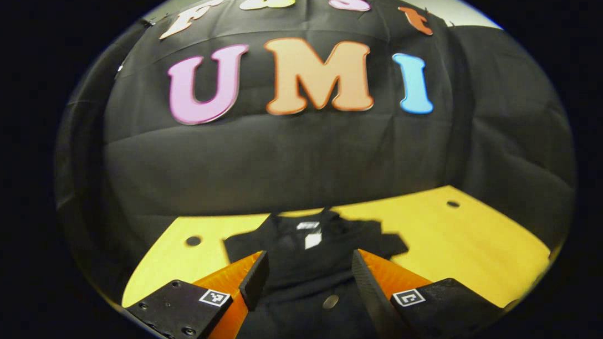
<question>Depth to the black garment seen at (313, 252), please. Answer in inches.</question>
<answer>12.2</answer>
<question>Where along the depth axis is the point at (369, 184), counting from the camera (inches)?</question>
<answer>24.4</answer>
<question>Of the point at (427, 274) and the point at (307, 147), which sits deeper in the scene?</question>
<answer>point at (307, 147)</answer>
